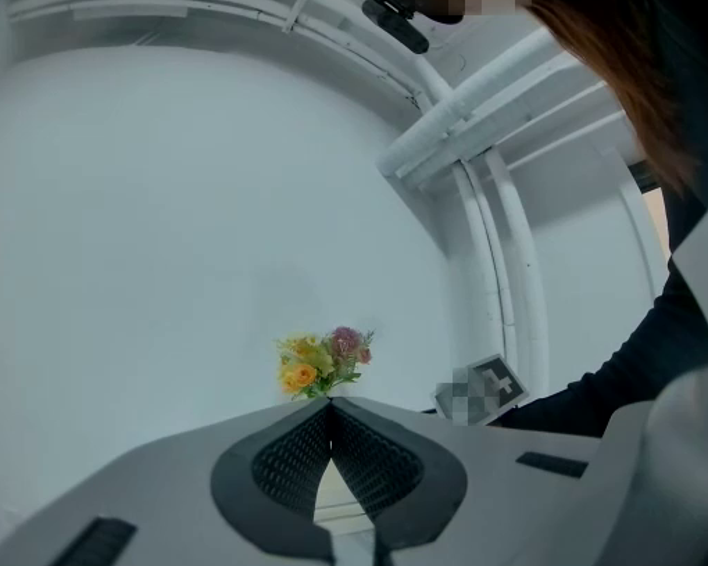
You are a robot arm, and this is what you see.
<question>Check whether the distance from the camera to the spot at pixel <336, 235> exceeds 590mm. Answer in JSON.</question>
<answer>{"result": true}</answer>
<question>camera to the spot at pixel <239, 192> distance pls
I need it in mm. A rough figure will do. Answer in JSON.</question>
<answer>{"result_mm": 631}</answer>
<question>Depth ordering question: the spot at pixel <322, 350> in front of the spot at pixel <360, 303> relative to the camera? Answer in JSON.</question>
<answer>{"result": true}</answer>
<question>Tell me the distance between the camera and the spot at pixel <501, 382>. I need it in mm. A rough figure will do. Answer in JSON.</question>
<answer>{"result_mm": 200}</answer>
